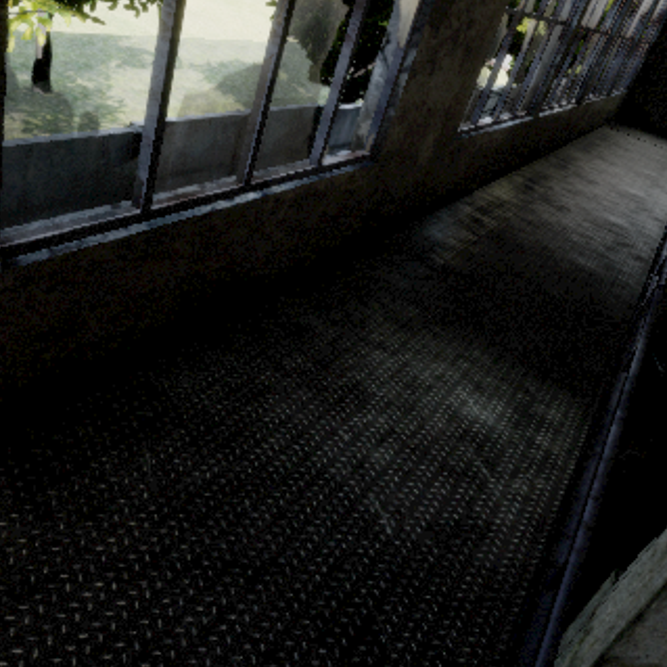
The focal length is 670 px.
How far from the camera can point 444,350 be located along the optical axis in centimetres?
526

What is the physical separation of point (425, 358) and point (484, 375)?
1.53ft

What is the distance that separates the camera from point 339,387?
14.4 feet

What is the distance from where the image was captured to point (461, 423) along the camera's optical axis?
4.47 m

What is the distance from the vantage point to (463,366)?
5.13 m

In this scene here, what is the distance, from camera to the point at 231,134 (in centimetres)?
1217

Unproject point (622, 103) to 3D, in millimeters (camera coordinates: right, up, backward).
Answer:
(8590, 6913, -20861)

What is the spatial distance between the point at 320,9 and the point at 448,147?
1511cm

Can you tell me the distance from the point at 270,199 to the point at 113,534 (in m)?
2.39

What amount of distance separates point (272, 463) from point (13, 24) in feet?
39.0

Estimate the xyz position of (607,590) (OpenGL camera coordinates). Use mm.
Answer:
(908, -863, -2291)

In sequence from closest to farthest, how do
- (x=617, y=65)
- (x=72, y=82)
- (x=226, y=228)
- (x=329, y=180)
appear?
(x=226, y=228) < (x=329, y=180) < (x=617, y=65) < (x=72, y=82)

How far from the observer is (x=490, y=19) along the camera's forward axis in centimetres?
647

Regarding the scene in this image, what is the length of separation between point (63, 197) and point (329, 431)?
684 centimetres

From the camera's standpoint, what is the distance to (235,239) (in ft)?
13.9

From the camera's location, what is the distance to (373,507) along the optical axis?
3.53 metres

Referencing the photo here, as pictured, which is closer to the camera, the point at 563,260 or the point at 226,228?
the point at 226,228

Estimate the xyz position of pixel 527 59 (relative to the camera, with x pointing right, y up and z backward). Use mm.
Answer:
(10587, 15130, -38030)

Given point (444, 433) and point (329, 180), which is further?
point (329, 180)

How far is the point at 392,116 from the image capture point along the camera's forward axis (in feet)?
18.2

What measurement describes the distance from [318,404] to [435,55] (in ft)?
10.9

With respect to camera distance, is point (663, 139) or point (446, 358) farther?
point (663, 139)

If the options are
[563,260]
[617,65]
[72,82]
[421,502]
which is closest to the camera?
[421,502]
